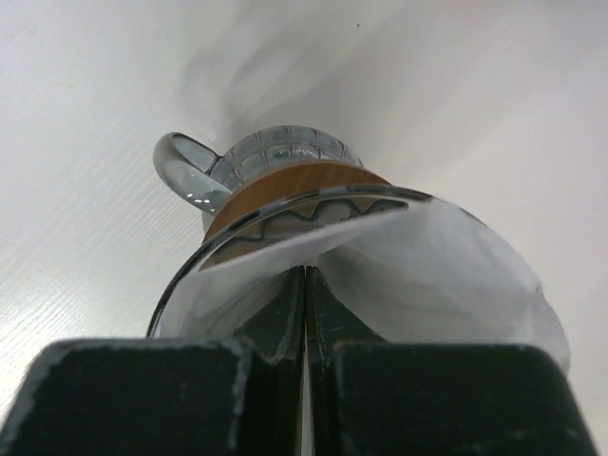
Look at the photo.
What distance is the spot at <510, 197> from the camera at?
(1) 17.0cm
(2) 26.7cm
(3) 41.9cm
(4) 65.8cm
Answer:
2
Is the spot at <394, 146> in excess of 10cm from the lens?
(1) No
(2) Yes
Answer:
2
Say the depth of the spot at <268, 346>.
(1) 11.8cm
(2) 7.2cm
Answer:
2
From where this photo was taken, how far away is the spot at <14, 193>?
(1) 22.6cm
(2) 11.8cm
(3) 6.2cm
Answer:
1
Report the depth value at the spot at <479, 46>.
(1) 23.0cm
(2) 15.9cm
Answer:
1
